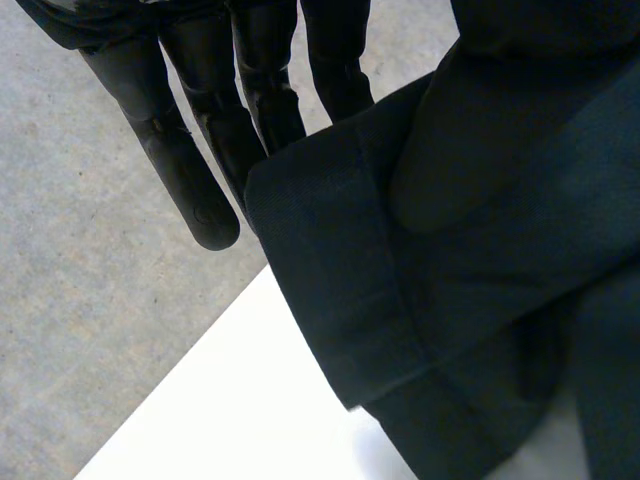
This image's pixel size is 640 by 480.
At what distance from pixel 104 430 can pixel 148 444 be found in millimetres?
174

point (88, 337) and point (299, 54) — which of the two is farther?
point (299, 54)

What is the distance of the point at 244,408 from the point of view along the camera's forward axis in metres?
0.41

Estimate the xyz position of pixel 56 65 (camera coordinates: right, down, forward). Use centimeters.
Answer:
(-39.4, -26.5, 57.9)

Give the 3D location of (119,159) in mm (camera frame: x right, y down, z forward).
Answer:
(-320, -133, 620)

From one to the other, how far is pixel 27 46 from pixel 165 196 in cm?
28.0

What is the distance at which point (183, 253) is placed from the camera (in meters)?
0.67

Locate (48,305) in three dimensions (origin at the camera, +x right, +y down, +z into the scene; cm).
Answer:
(-41.1, 9.4, 58.7)

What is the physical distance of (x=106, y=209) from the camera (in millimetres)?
615

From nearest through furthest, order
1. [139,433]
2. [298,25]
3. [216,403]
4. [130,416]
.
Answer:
[216,403]
[139,433]
[130,416]
[298,25]

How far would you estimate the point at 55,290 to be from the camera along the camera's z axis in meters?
0.59

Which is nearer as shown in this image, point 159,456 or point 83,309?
point 159,456

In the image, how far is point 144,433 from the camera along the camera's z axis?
54.4cm

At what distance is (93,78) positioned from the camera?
1.969 ft

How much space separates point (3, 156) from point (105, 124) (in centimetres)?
14.3

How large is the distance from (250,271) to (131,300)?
202 millimetres

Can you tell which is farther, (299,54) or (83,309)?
(299,54)

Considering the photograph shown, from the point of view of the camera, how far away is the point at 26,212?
0.57m

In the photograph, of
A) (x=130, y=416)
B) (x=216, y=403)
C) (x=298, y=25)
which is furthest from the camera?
(x=298, y=25)

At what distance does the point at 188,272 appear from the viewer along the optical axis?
26.44 inches

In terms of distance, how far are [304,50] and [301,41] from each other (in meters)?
0.02

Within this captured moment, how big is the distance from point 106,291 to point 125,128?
26.1cm

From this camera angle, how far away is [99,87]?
0.60m
